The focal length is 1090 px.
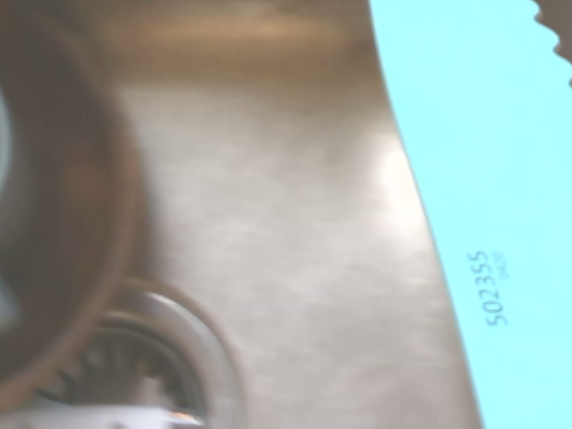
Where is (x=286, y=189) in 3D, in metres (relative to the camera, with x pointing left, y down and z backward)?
(0.000, -0.009, -0.411)

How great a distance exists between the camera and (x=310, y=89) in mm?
416

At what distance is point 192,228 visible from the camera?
0.41 m

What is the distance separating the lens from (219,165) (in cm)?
41.2

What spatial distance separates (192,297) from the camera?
40.4 centimetres

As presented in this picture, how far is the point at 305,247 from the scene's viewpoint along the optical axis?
407 mm

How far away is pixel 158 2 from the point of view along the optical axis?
1.375 ft

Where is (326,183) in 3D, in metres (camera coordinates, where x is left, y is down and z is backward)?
(-0.015, -0.011, -0.410)

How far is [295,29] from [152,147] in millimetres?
71

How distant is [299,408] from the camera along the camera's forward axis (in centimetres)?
39.7

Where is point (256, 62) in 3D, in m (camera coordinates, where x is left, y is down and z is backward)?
(0.012, -0.058, -0.418)

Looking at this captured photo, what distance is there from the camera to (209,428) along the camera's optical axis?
0.40 meters

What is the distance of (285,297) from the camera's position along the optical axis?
40.4 centimetres
